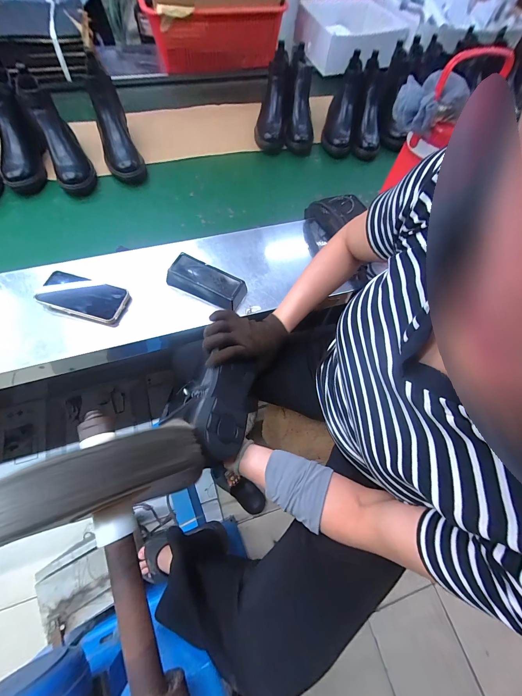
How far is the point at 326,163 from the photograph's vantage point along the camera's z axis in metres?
0.86

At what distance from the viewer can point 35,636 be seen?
0.93 meters

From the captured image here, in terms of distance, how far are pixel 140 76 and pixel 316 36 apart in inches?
29.18

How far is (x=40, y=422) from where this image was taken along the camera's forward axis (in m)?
1.18

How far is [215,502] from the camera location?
1086 mm

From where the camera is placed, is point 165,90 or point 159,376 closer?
point 165,90

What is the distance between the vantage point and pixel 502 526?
18.6cm

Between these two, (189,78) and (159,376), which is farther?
(159,376)

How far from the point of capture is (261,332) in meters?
0.48

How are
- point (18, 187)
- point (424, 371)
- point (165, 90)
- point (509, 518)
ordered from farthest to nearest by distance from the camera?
point (165, 90), point (18, 187), point (424, 371), point (509, 518)

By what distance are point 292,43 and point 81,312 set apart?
1.44 meters

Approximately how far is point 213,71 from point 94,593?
5.412 feet

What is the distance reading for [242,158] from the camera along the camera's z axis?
79.0cm

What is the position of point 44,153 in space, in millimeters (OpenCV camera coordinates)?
(-557, -499, 707)

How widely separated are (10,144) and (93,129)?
248mm

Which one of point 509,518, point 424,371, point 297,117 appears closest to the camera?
point 509,518

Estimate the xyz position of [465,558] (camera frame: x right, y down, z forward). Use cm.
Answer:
(16.4, 16.8, 22.0)

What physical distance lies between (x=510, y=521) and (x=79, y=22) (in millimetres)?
1336

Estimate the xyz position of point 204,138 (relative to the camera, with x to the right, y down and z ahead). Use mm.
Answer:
(-203, -747, 983)

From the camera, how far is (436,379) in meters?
0.24

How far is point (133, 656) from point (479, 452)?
406 millimetres

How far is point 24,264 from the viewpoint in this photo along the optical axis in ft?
2.09

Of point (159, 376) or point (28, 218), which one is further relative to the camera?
point (159, 376)
